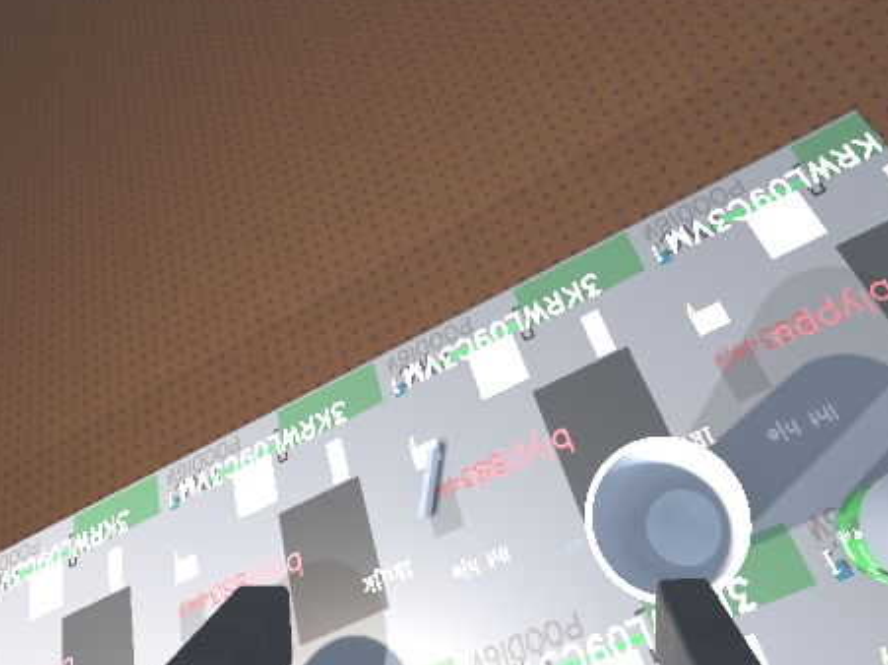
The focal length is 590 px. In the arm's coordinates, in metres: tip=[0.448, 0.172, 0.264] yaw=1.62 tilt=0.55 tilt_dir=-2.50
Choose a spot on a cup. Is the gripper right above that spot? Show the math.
Cup: pixel (666, 516)
Where the gripper would land: (643, 579)
Gap right in the picture ≈ 0.017 m
Gap up in the picture ≈ 0.033 m
Picture right, in the arm's axes = (cos(yaw), sin(yaw)) = (cos(1.62), sin(1.62)) = (-0.049, 0.999)
Picture up, in the arm's axes = (-sin(yaw), cos(yaw)) = (-0.999, -0.049)
Move = gap right × picture right + gap up × picture up = 0.017 × (-0.049, 0.999) + 0.033 × (-0.999, -0.049) = (-0.034, 0.015) m
Goal = tip + move = (0.448, 0.172) + (-0.034, 0.015) = (0.414, 0.187) m
Distance to move = √((-0.034)² + 0.015²) = 0.037 m
Lined up (within 0.02 m)? 0.037 ≥ 0.02, so no
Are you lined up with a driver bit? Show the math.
Driver bit: pixel (428, 483)
Where the gripper would land: (643, 579)
Gap right in the picture ≈ -0.132 m
Gap up in the picture ≈ 0.058 m
Picture right, in the arm's axes = (cos(yaw), sin(yaw)) = (cos(1.62), sin(1.62)) = (-0.049, 0.999)
Picture up, in the arm's axes = (-sin(yaw), cos(yaw)) = (-0.999, -0.049)
Move = gap right × picture right + gap up × picture up = -0.132 × (-0.049, 0.999) + 0.058 × (-0.999, -0.049) = (-0.051, -0.135) m
Goal = tip + move = (0.448, 0.172) + (-0.051, -0.135) = (0.397, 0.037) m
Distance to move = √((-0.051)² + (-0.135)²) = 0.144 m
Lined up (within 0.02 m)? 0.144 ≥ 0.02, so no
